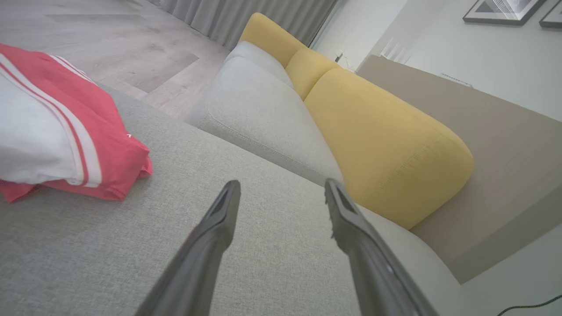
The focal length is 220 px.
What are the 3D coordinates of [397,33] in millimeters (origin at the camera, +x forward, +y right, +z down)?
(1690, 936, -1089)

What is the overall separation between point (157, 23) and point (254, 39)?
106.3 cm

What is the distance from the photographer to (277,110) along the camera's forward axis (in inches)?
32.83

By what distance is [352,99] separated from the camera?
1084 mm

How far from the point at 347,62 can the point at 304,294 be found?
87.05 inches

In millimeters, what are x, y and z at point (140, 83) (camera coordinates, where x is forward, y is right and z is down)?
(1159, -777, -467)

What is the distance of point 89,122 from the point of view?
0.193 metres

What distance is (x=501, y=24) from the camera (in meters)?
1.152

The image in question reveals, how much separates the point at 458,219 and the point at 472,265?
0.630ft

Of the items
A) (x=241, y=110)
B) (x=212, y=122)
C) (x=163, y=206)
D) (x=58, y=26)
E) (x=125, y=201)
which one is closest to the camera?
(x=125, y=201)

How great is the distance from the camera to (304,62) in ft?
6.831

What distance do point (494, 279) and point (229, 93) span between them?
47.80 inches

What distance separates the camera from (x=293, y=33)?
3.373 m

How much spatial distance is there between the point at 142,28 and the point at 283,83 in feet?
4.869

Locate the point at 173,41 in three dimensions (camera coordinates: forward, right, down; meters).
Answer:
(2.092, -1.071, -1.260)

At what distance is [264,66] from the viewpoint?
5.480 ft

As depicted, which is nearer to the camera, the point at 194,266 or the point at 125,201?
the point at 194,266

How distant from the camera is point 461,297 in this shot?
50.9 cm

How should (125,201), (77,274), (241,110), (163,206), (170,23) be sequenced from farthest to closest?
(170,23) → (241,110) → (163,206) → (125,201) → (77,274)

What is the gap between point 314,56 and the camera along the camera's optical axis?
1.931 meters

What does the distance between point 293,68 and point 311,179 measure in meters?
1.976

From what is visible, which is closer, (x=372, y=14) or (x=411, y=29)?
(x=411, y=29)

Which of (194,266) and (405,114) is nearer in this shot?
(194,266)
